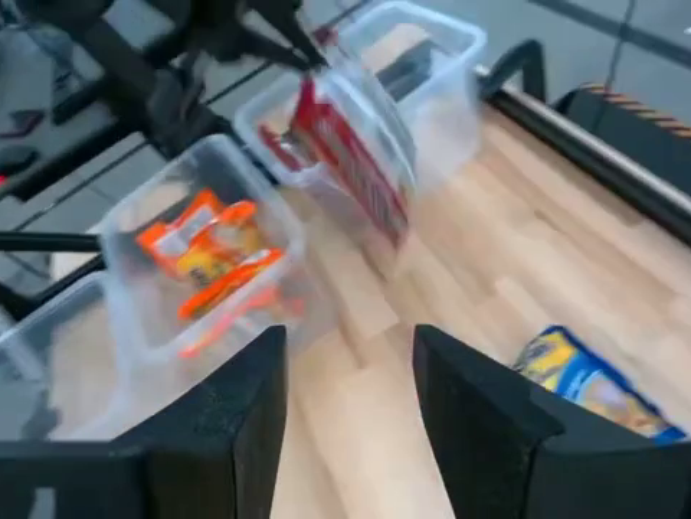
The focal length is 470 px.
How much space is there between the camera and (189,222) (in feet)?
1.739

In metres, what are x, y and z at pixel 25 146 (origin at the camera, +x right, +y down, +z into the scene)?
(-0.674, -0.238, 0.928)

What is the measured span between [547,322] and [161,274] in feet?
1.354

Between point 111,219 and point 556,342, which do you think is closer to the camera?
point 556,342

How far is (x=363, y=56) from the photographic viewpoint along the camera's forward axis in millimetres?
606

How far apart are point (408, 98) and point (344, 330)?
0.251 meters

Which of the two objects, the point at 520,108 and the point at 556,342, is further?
the point at 520,108

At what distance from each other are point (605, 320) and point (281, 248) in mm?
314

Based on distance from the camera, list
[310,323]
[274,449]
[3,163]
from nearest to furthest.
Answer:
1. [274,449]
2. [310,323]
3. [3,163]

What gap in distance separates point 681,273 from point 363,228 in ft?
1.053

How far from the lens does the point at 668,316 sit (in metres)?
0.417

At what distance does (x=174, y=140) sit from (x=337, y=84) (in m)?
0.323

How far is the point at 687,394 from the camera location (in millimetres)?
381

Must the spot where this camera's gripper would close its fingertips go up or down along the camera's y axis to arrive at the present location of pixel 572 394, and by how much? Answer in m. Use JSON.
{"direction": "down", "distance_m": 0.084}

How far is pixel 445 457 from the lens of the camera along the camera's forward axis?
8.9cm

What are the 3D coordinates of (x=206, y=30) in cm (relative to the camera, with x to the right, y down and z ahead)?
(-9.5, -15.6, 31.1)

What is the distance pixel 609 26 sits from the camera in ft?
6.072

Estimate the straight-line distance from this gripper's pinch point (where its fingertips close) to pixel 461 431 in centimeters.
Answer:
3.4

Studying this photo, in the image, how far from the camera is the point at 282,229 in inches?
17.46

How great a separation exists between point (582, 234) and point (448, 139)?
184mm

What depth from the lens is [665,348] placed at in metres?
0.404

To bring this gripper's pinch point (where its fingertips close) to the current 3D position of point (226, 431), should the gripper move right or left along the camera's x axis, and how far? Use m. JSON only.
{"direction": "left", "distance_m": 0.018}

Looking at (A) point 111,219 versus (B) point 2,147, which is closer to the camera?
(A) point 111,219

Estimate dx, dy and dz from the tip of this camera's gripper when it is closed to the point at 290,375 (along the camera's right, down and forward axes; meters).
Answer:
(-0.064, 0.108, 0.398)

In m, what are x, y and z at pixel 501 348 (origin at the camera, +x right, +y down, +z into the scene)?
(0.145, 0.083, 0.448)

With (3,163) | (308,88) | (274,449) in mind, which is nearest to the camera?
(274,449)

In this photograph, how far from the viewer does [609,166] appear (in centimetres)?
50.1
